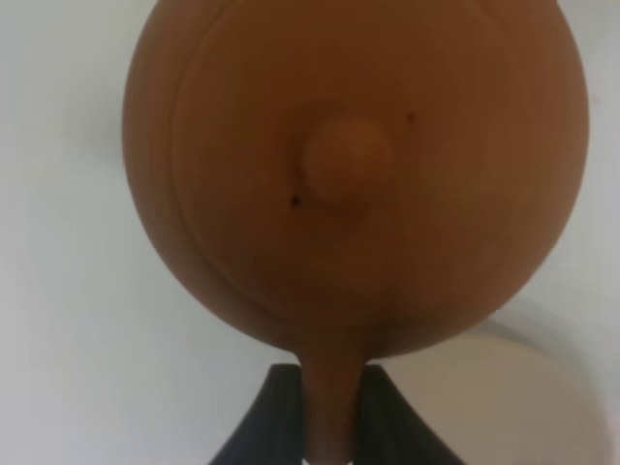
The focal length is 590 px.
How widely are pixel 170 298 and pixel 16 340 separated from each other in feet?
0.214

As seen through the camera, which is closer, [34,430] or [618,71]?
[618,71]

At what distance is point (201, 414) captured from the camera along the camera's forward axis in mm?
241

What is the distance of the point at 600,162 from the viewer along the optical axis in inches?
7.63

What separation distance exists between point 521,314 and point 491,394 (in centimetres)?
3.3

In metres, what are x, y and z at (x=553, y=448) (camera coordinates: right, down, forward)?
(0.093, 0.083, 0.226)

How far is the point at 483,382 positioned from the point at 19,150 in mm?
191

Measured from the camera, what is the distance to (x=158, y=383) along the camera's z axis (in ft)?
0.792

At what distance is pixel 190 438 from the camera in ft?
0.801

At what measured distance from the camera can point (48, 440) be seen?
253 mm

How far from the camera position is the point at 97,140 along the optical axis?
212 mm

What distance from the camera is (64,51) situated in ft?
0.657

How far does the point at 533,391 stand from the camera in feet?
0.732

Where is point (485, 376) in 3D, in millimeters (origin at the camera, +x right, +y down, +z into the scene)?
(67, 56, 224)

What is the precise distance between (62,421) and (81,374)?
2.6 centimetres

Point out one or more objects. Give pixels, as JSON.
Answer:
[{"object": "teapot", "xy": [349, 166]}]
